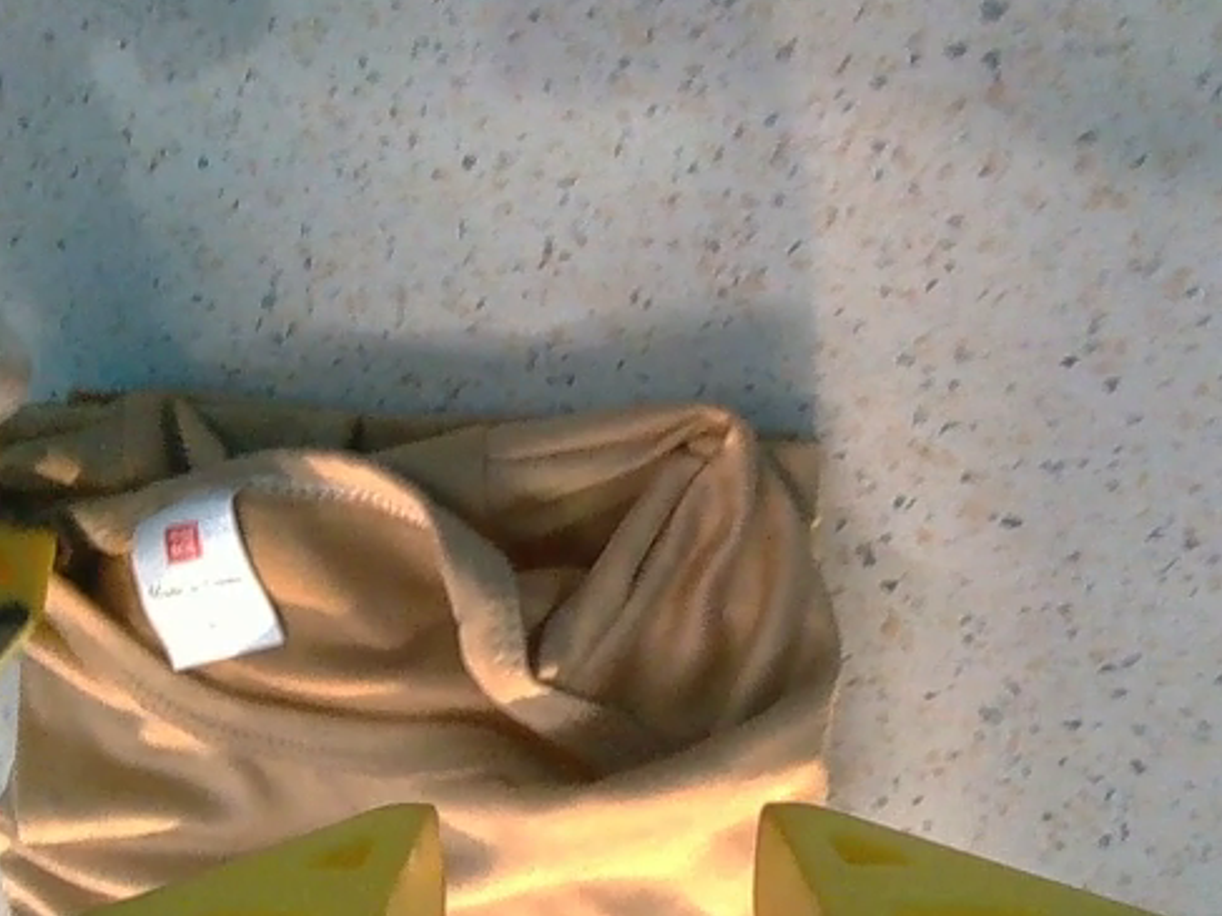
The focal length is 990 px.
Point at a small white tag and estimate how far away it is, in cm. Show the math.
Location: (204, 598)
Opposite edges: (171, 506), (227, 659)
Span in the image = √((227 − 171)² + (659 − 506)²) = 163 px
Real span ≈ 3.5 cm
Depth = focal length × real span ÷ span in the image = 990 × 3.5 ÷ 163 = 21.3 cm
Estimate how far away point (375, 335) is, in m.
0.23
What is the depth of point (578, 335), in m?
0.21
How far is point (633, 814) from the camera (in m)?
0.18
